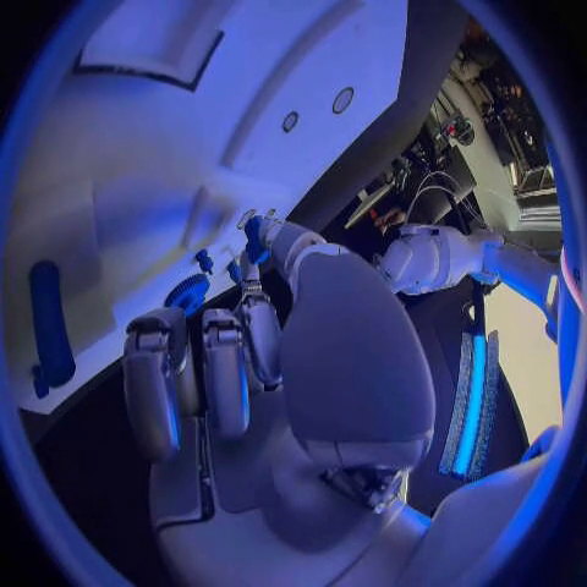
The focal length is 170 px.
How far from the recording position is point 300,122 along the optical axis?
0.09m

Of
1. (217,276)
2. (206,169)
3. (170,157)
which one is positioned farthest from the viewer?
(217,276)

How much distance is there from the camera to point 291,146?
107mm

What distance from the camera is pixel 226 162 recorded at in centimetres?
8.4

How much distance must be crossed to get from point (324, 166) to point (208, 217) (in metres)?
0.15

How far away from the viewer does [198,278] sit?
174mm

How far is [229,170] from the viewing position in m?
0.09

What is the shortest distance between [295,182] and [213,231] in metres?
0.10

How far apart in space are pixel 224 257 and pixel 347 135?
18.7 cm

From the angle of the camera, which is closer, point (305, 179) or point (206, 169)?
point (206, 169)

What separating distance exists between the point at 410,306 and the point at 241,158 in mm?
3132

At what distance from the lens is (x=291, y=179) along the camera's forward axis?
151 millimetres

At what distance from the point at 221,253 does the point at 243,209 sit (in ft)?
0.21

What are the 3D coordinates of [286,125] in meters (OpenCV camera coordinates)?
(-0.002, -0.087, 0.084)

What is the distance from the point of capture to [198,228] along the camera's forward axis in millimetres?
111

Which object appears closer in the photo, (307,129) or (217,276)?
(307,129)

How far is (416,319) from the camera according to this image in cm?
208.5

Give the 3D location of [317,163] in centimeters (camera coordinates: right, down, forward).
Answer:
(3.1, -11.6, 15.9)

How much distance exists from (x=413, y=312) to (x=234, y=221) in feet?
9.70

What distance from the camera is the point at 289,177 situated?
0.481 ft

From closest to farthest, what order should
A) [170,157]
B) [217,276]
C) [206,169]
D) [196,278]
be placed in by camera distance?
1. [170,157]
2. [206,169]
3. [196,278]
4. [217,276]

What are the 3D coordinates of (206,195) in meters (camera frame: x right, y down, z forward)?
(-0.055, -0.052, 0.092)

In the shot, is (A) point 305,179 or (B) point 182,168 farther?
(A) point 305,179
